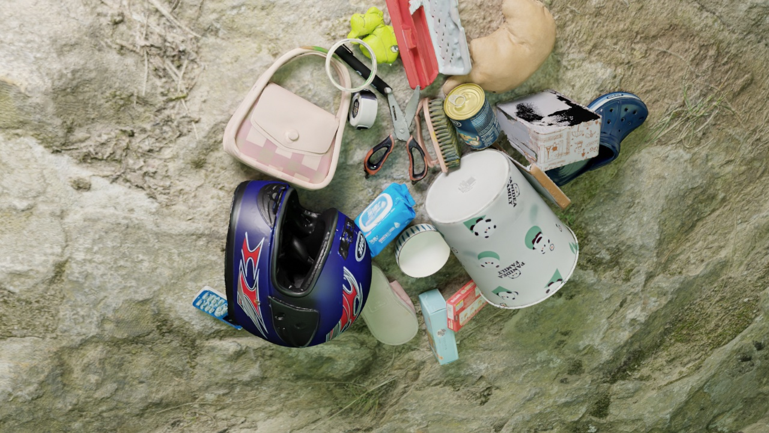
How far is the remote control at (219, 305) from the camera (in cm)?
111.4
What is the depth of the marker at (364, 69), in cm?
95.7
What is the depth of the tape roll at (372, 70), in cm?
91.5
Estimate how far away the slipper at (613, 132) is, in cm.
113.3
